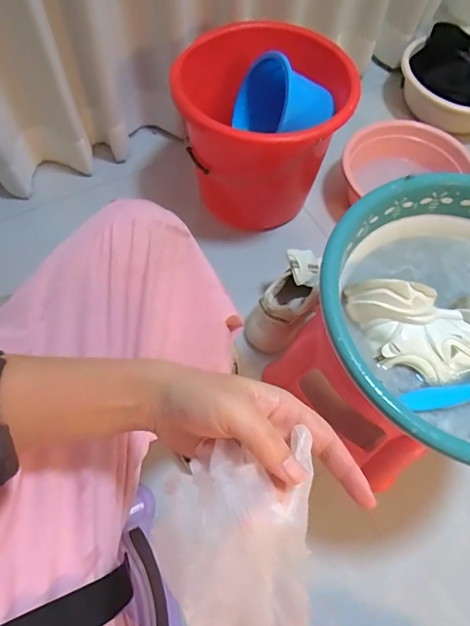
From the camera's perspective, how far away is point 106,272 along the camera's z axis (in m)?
0.42

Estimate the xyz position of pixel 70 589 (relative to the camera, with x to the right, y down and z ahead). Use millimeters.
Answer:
(-120, 203, 319)

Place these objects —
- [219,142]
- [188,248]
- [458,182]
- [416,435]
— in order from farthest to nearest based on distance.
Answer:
1. [219,142]
2. [458,182]
3. [188,248]
4. [416,435]

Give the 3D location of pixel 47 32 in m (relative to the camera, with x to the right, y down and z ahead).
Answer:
(-0.294, -0.440, 0.682)

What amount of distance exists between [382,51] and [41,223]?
103.5 cm

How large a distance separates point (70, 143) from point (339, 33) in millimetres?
777

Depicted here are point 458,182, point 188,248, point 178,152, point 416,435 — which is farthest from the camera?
point 178,152

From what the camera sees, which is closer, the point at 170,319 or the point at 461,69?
the point at 170,319

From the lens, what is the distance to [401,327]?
1.756 feet

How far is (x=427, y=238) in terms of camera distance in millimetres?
625

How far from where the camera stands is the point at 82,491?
351 mm

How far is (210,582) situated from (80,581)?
0.501 ft

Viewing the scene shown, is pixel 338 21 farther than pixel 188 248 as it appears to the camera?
Yes

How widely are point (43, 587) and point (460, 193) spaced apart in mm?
629

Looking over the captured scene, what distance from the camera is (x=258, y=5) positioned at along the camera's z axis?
1101 mm

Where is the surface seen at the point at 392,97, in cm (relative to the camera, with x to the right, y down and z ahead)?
(47.6, -65.2, 131.5)

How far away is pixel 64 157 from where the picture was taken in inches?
39.48

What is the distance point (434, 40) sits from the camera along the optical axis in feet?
3.99

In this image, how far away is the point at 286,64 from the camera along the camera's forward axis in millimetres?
800

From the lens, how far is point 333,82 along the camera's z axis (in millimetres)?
882

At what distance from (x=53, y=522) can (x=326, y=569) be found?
50.1cm

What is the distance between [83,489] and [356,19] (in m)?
1.29
